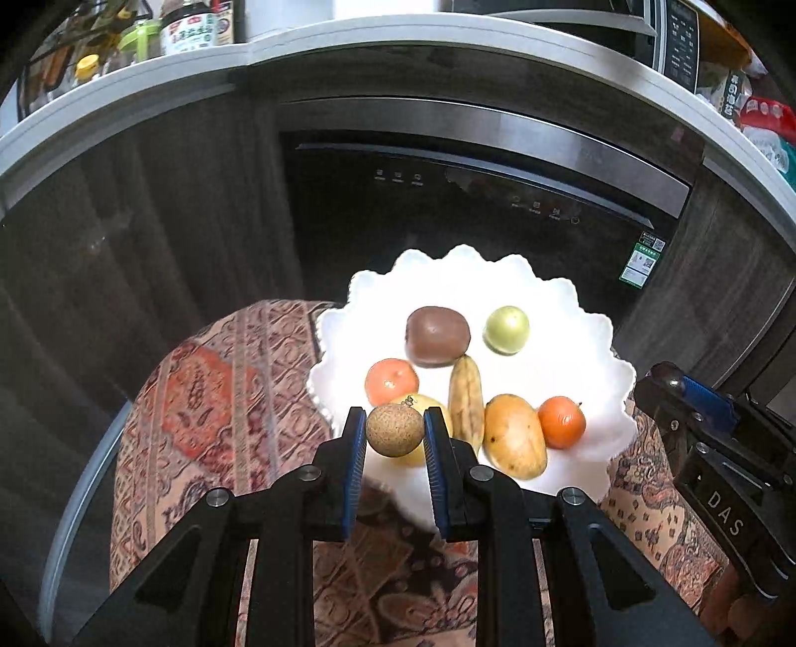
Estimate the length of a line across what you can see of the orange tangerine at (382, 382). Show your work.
Actual size ≈ 4.4 cm
Edge pixels: (364, 389), (415, 371)
Size in pixels = √((415 − 364)² + (389 − 371)²) = 54 px
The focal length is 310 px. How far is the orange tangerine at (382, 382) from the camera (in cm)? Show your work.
Distance = focal length × actual size / size in pixels = 310 × 4.4 / 54 = 25.3 cm
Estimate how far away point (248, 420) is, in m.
0.260
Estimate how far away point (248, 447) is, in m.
0.242
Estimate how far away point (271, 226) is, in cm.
50.9
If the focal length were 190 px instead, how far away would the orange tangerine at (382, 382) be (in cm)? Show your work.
Distance = focal length × actual size / size in pixels = 190 × 4.4 / 54 = 15.5 cm
